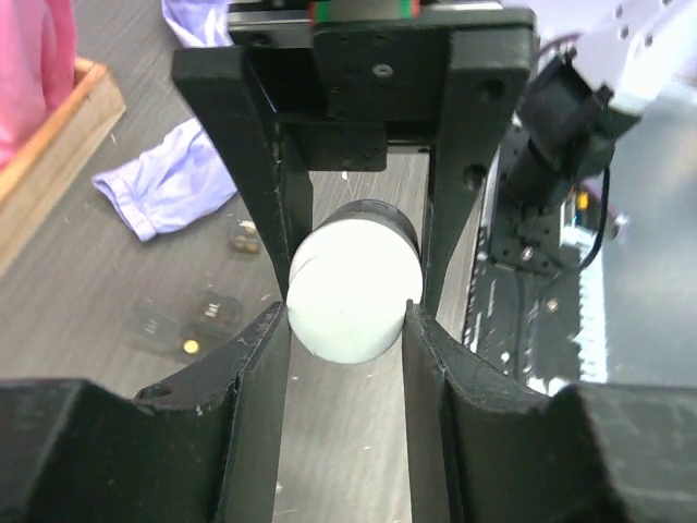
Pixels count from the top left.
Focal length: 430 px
which is nearer, the spot at [192, 323] or the spot at [160, 128]
Reply in plain English. -> I'd say the spot at [192, 323].
which is nearer, the spot at [500, 122] or the spot at [508, 430]
Reply in plain English. -> I'd say the spot at [508, 430].
which is nearer, the spot at [322, 363] or the spot at [487, 150]
Reply in plain English. -> I'd say the spot at [487, 150].
How far does the spot at [413, 99] lie from the point of view of this shot? Reply in plain English. -> The camera is 14.5 cm from the spot at [413, 99].
Give an estimate of the distance between the spot at [322, 363] and the spot at [192, 323]. Reply in plain English. -> About 11.0 cm.
